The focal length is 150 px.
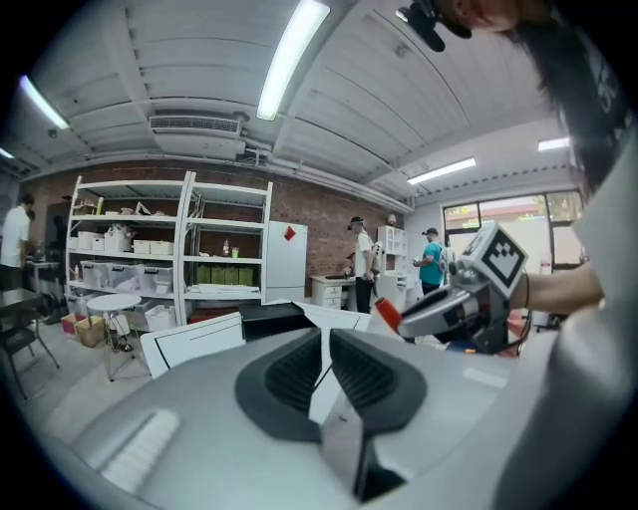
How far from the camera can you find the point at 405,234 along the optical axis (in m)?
3.819

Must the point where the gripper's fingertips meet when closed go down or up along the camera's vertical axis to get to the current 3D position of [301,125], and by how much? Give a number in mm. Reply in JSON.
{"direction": "up", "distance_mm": 1920}

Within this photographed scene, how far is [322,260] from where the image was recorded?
9.637 ft

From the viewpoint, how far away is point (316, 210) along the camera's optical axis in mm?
2872

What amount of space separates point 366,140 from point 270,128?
1496mm

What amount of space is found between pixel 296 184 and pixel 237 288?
2.072 meters

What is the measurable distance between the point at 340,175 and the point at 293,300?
2.789 meters

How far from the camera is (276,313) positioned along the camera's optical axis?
56.5 cm

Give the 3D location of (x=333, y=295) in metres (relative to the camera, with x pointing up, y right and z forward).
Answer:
(-0.656, 0.177, 2.378)

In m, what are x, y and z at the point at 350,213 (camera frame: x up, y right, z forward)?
(0.928, 0.624, 3.272)

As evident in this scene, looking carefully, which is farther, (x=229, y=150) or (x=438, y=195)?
(x=438, y=195)

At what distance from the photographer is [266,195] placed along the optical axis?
1.791 metres

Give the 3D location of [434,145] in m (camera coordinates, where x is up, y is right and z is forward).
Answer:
(1.726, 1.760, 1.736)

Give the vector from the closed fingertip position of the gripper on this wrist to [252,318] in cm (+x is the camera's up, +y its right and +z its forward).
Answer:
(-17.6, -26.0, 38.1)

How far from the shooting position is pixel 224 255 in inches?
65.09

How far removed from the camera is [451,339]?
162 millimetres

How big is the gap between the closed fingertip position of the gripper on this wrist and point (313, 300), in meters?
2.639

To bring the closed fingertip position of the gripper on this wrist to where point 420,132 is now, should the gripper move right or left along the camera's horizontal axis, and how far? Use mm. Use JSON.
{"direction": "right", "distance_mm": 1450}

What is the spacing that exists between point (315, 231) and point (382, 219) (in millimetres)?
2026

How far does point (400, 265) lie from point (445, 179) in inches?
97.34

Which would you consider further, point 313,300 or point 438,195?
point 438,195

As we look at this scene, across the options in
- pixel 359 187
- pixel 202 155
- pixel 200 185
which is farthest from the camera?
pixel 359 187

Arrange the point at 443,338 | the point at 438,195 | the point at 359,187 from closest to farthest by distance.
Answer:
the point at 443,338 → the point at 359,187 → the point at 438,195

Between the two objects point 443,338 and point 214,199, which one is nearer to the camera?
point 443,338

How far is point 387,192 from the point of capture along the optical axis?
3.773 m

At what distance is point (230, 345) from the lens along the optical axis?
1.339 feet

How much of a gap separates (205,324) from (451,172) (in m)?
4.366
